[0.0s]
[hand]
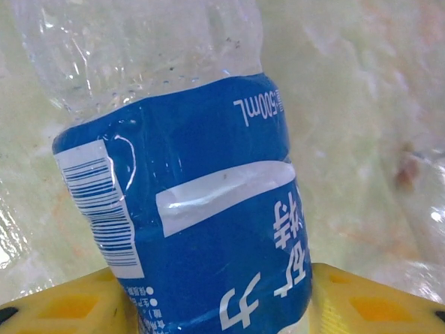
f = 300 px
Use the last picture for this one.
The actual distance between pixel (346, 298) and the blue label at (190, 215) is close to 4.1 cm.
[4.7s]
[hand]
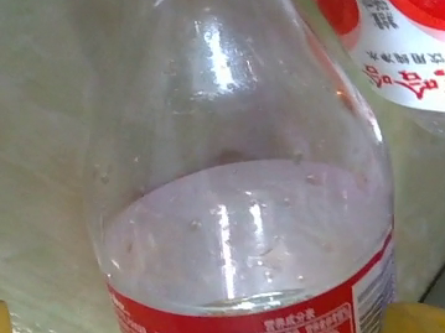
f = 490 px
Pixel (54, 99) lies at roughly 10.8 cm from the camera.
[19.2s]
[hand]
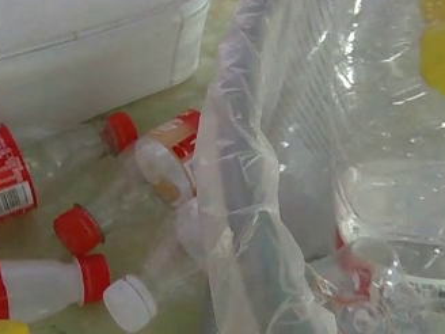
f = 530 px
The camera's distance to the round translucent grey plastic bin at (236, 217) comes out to 9.5 cm.
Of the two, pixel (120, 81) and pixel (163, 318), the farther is pixel (120, 81).
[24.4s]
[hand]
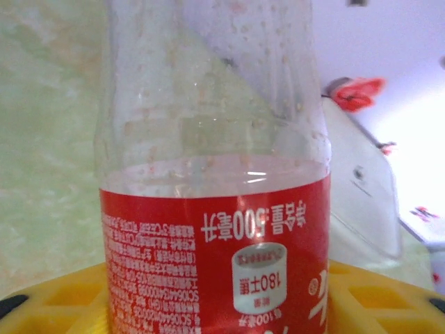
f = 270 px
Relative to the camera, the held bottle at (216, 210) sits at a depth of 4.9 cm.
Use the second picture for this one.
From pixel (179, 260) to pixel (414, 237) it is 14.3 cm.
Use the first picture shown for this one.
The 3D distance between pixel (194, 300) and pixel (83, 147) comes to 4.2 cm.
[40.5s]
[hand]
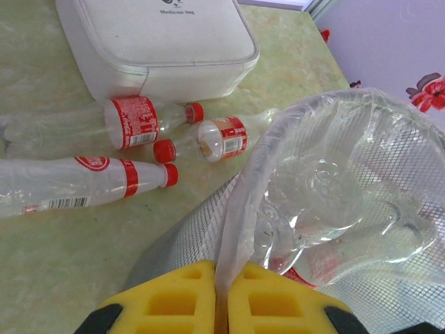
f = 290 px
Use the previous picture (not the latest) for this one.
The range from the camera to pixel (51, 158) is 27.1 cm.
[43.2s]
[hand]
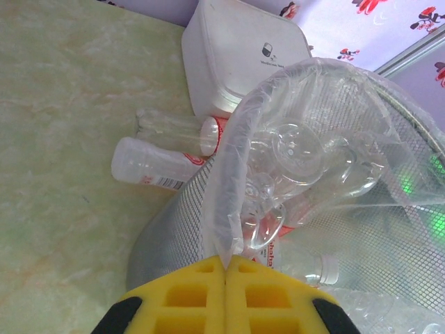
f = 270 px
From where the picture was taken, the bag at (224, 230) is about 9.2 cm away.
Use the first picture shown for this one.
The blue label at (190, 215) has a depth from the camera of 6.6 cm.
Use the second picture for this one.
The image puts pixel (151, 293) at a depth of 8.7 cm.
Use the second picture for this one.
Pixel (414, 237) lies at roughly 20.0 cm from the camera.
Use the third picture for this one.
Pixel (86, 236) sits 35.6 cm from the camera.
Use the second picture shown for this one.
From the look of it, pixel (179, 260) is 8.5 cm from the camera.
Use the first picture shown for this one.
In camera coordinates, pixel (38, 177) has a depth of 12.8 cm.
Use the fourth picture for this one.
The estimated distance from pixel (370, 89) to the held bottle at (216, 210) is 52.6 cm.
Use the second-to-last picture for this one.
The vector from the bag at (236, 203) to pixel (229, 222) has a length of 0.7 cm.
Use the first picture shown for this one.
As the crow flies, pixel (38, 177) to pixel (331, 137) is 15.6 cm.
